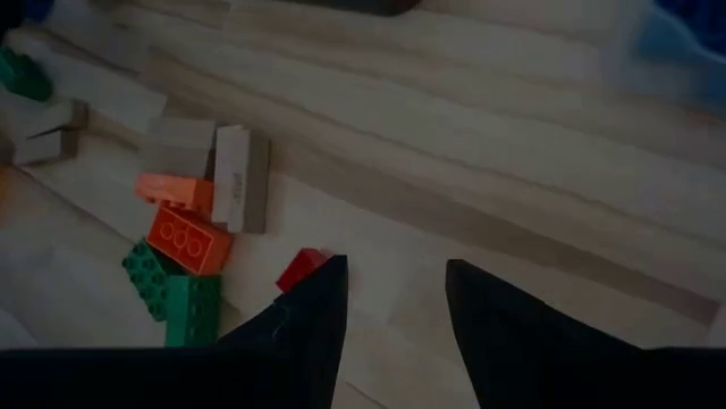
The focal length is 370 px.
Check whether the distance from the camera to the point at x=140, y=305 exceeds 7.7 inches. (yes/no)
yes
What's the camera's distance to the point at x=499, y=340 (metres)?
The camera is 0.072 metres from the point at x=499, y=340.
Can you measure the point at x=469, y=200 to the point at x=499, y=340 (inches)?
It's about 6.6 inches.
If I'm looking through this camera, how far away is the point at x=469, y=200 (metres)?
It's about 0.232 metres away.
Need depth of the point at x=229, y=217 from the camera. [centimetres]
26.9 centimetres.
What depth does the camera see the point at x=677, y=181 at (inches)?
Somewhere near 7.7 inches.
